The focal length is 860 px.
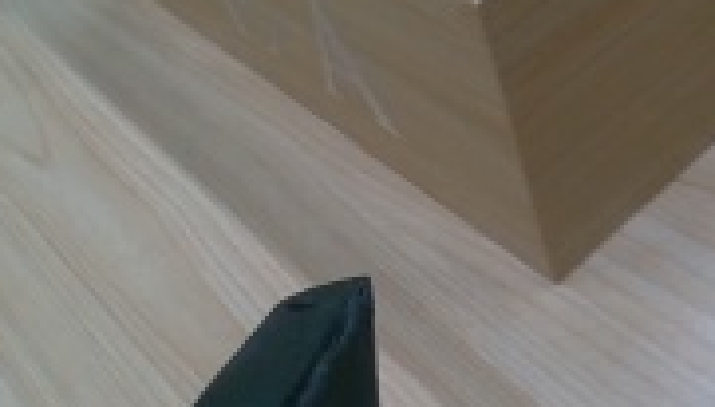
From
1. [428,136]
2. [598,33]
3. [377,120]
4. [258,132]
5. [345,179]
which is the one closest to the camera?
[598,33]

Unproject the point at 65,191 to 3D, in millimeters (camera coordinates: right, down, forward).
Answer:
(-83, -3, 278)

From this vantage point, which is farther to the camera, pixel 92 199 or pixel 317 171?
pixel 92 199

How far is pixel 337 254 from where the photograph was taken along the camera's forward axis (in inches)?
8.70

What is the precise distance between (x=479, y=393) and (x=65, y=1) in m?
0.258

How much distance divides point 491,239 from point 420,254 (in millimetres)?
18

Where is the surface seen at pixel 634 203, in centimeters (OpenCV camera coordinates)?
(6.4, 0.0, 19.2)

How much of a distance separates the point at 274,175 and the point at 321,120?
0.90 inches

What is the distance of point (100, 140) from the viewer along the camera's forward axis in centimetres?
29.2

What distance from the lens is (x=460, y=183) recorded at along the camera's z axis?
0.650 feet

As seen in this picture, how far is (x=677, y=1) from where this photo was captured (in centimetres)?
16.9

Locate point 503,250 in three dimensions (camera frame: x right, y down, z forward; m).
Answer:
(0.035, 0.011, 0.202)

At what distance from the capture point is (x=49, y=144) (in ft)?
0.980

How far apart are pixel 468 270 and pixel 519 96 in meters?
0.059

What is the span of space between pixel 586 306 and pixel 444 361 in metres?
0.034

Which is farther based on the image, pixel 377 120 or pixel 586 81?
pixel 377 120

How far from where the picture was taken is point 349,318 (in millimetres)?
91

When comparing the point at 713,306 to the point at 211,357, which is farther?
the point at 211,357

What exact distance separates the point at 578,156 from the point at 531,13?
0.037 m

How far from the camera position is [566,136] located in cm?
16.8

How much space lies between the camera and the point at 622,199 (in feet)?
0.617

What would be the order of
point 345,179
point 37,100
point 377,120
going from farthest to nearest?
1. point 37,100
2. point 345,179
3. point 377,120

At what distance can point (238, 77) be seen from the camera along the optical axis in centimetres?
28.9
